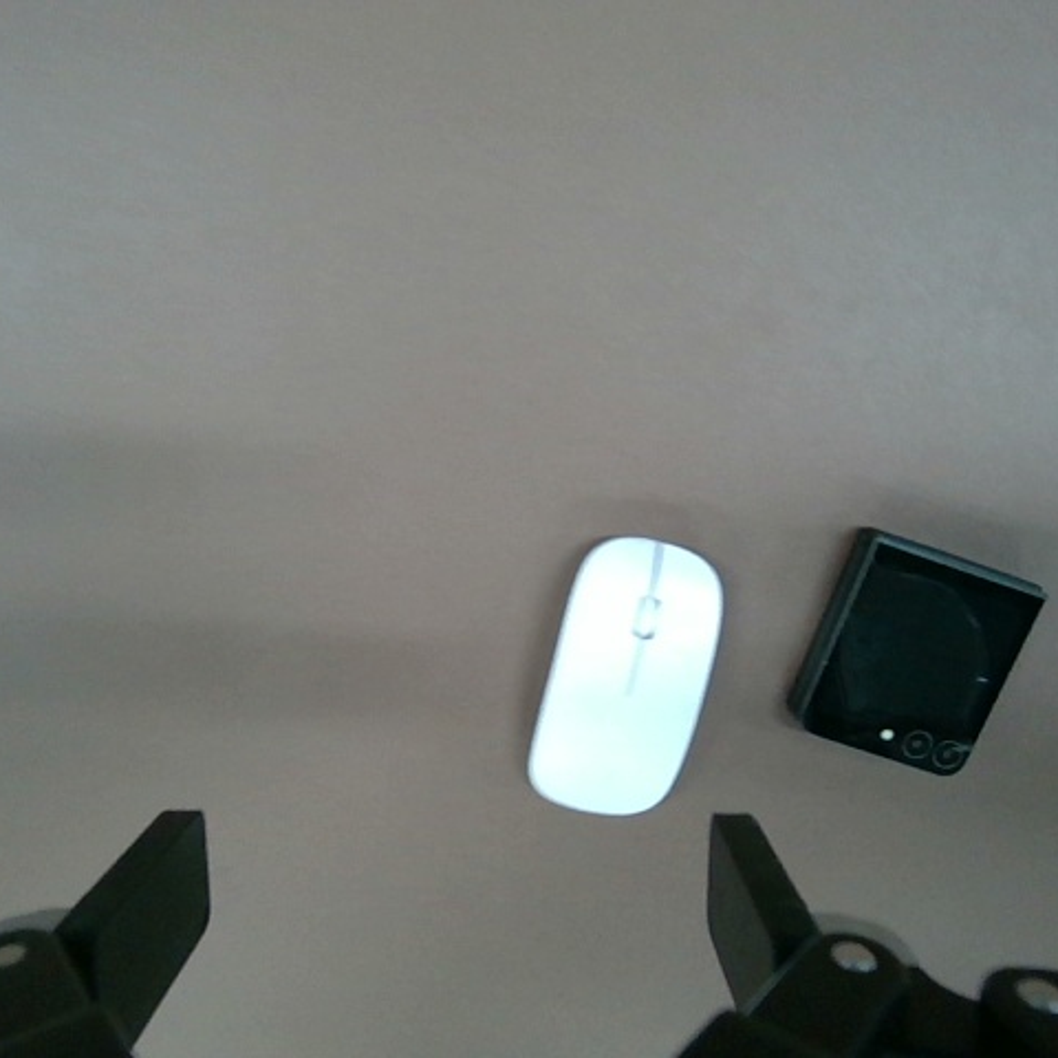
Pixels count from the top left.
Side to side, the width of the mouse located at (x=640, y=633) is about 5.8 cm.
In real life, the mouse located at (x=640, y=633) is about 10.9 cm long.
